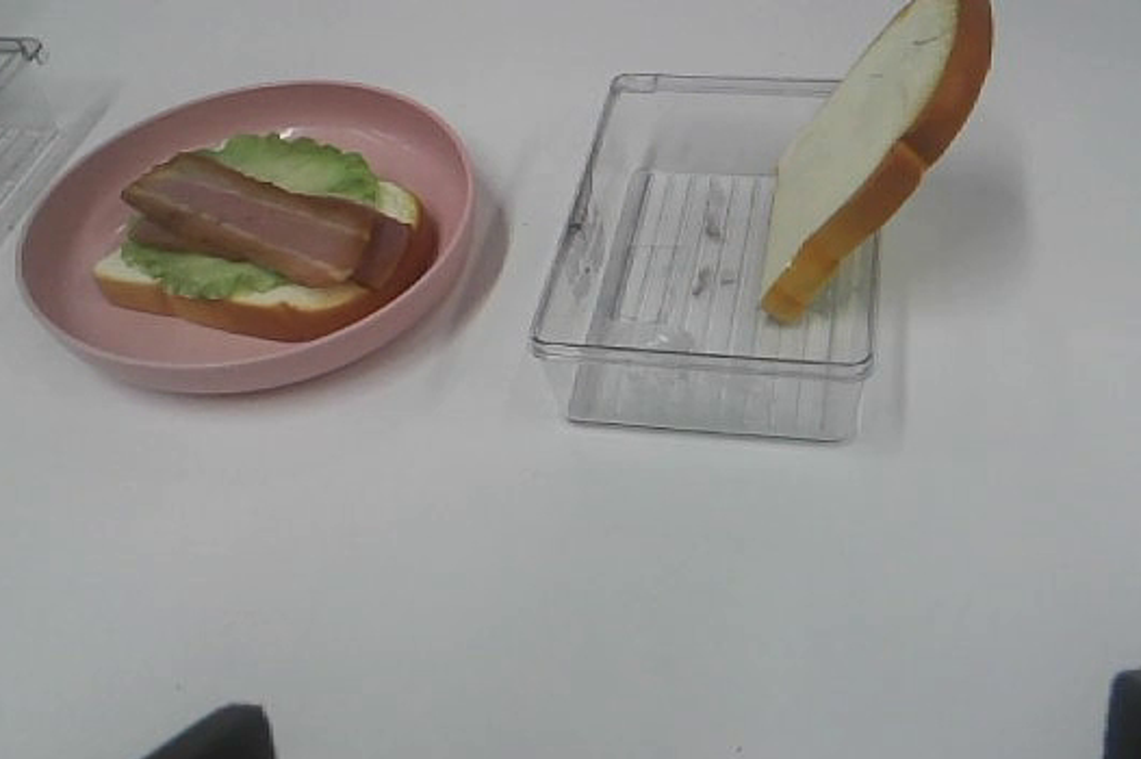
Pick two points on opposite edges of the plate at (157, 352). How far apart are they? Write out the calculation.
True size ≈ 19.7 cm
Edge pixels: (31, 305), (472, 173)
Size in the image = √((472 − 31)² + (305 − 173)²) = 460 px
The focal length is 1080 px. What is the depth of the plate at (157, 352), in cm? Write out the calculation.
Depth = focal length × true size / size in the image = 1080 × 19.7 / 460 = 46.3 cm
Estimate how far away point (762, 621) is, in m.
0.386
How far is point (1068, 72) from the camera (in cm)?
58.6
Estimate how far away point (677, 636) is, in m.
0.384
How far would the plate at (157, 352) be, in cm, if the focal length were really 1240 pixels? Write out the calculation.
Depth = focal length × true size / size in the image = 1240 × 19.7 / 460 = 53.1 cm
